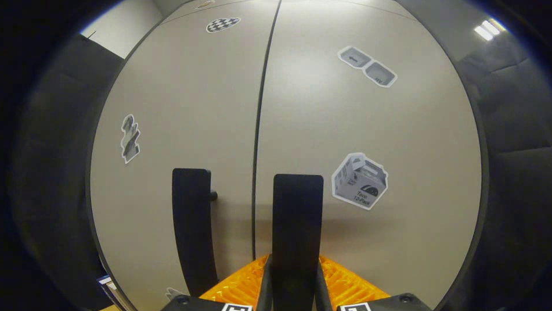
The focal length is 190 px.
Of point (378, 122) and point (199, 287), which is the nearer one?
point (199, 287)

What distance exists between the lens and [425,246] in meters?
0.109

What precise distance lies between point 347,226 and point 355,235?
0.012 metres

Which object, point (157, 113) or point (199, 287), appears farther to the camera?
point (157, 113)

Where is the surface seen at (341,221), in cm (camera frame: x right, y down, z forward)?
(4.9, 5.6, 12.6)

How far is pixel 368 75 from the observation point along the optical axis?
0.476 feet

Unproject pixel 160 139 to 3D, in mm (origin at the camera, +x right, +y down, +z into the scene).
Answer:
(-117, -21, 163)

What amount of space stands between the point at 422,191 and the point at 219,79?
0.722ft

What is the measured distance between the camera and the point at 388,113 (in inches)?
5.37

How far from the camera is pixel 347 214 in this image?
126 mm

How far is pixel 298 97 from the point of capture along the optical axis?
14.9cm

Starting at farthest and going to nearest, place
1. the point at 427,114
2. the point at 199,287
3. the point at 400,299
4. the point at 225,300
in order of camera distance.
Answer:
1. the point at 427,114
2. the point at 199,287
3. the point at 225,300
4. the point at 400,299

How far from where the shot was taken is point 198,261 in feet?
0.337

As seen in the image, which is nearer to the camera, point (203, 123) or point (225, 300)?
point (225, 300)

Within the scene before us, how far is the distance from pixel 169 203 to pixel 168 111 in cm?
10.4

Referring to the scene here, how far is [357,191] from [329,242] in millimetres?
49

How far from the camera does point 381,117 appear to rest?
13.6 cm

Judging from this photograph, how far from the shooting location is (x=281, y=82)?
15.3cm

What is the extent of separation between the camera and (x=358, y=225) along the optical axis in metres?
0.124

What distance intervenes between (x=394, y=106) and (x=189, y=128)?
18.6 centimetres

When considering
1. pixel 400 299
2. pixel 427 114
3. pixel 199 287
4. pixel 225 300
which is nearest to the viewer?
pixel 400 299

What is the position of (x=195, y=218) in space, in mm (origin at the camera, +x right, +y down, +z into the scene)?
(-54, 45, 107)
